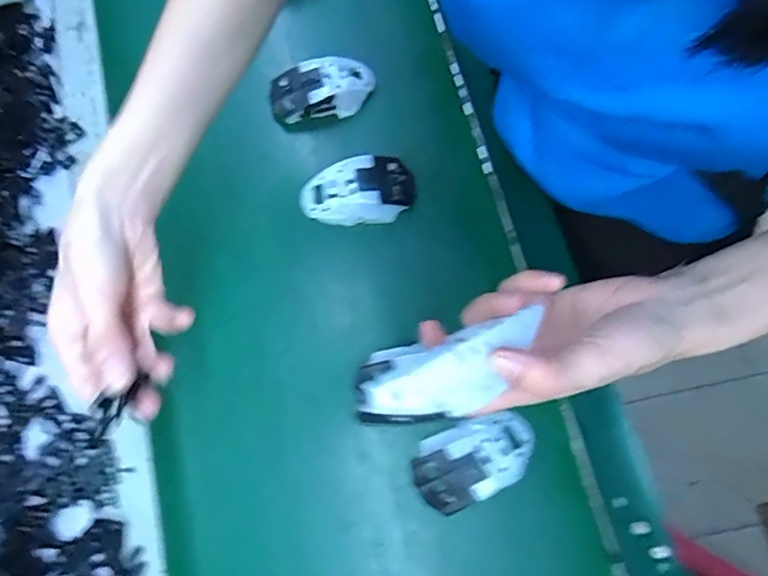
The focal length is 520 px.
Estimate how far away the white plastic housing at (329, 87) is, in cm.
56.9
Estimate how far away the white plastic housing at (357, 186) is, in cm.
53.8
